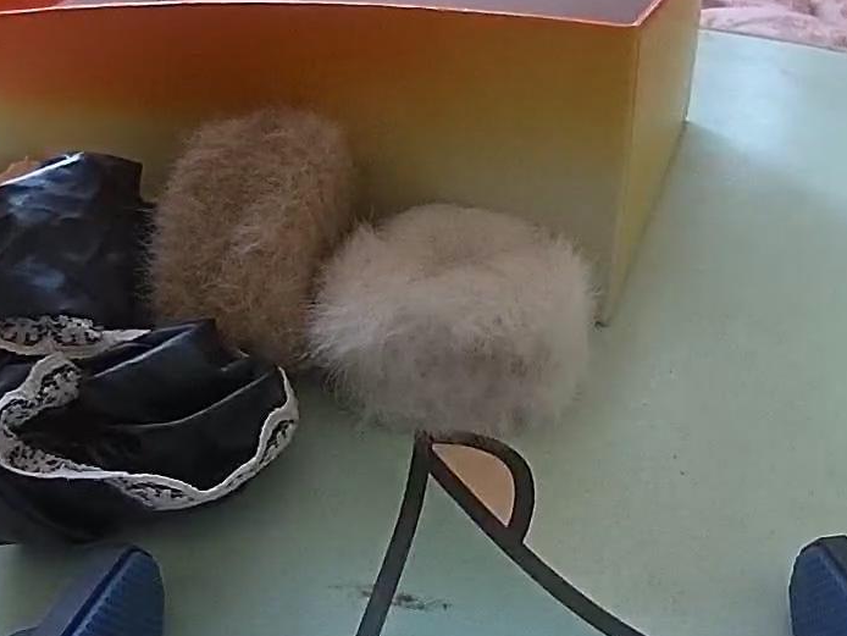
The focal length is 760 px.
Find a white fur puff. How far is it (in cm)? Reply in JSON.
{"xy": [450, 320], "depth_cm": 13.4}
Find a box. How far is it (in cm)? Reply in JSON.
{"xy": [491, 61], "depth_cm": 13.7}
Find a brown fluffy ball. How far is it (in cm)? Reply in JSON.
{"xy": [254, 204], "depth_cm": 14.2}
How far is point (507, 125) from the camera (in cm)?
14.6
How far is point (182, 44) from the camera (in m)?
0.156
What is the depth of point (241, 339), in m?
0.133
